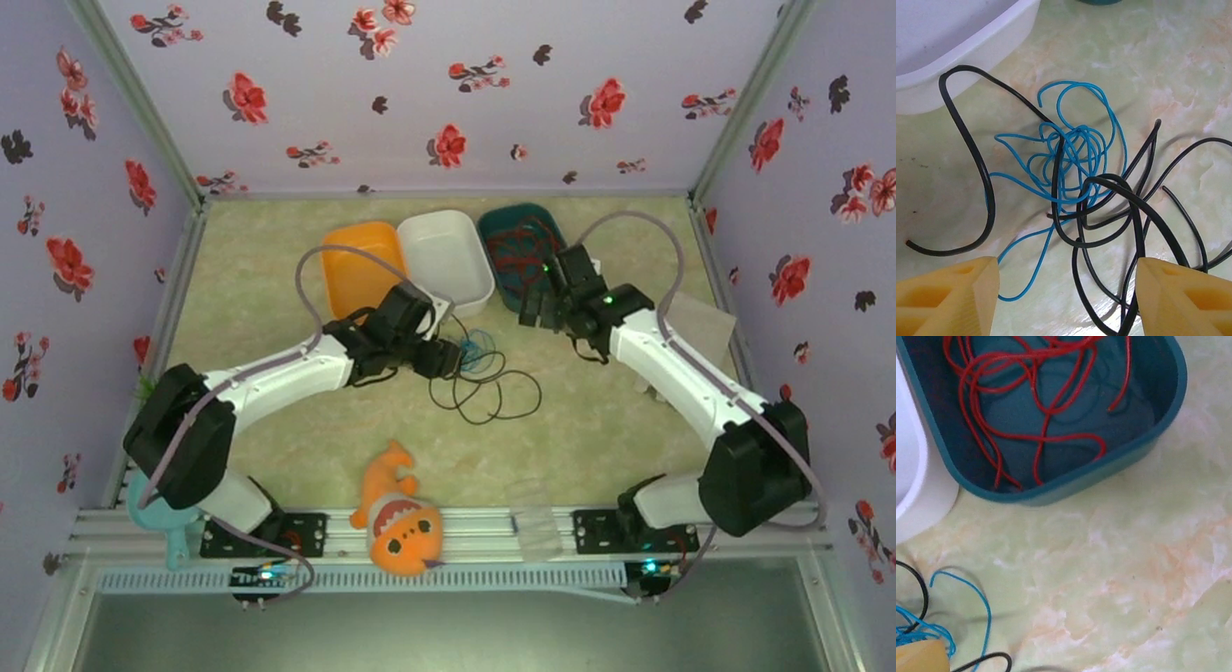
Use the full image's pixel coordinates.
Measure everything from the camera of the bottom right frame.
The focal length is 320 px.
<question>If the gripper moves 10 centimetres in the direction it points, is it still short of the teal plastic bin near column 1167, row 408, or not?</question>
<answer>yep</answer>
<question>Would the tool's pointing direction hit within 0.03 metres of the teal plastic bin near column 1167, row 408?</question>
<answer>nope</answer>
